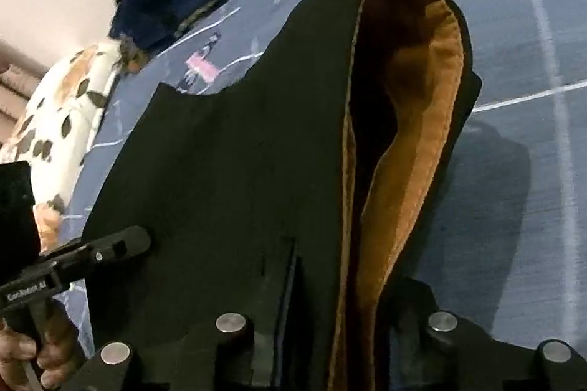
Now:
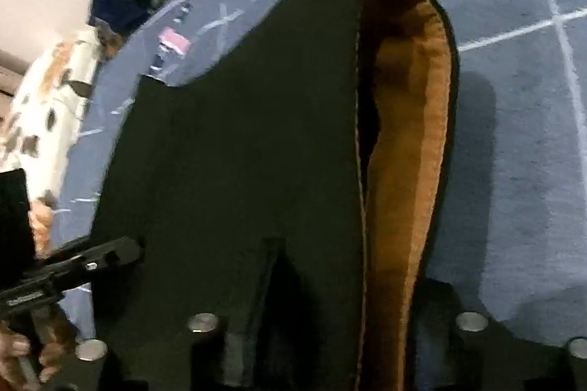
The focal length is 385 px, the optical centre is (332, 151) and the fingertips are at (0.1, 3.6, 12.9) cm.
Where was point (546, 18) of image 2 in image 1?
[547, 88]
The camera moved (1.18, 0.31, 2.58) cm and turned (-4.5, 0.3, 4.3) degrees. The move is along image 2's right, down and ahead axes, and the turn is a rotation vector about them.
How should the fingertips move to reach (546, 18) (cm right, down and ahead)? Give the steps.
Match in image 1: (547, 88)
Lens distortion: too large to triangulate
Estimated depth ≈ 12.5 cm
Right of the camera ≈ 8.2 cm
Down from the camera ≈ -5.1 cm
Offset = (right, down, depth) - fingertips = (8.2, -5.1, 12.5) - (0.1, 3.6, 12.9) = (8.1, -8.7, -0.4) cm
Is that point where the fingertips would close? no
